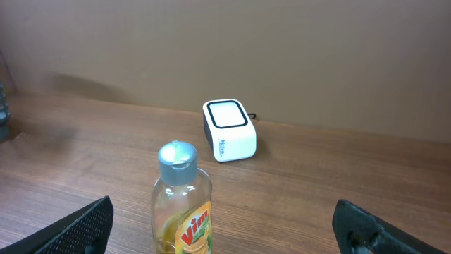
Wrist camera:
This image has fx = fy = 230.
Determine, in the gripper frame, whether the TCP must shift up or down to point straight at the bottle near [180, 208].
down
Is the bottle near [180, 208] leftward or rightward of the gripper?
left
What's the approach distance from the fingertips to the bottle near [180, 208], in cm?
about 6.9 centimetres
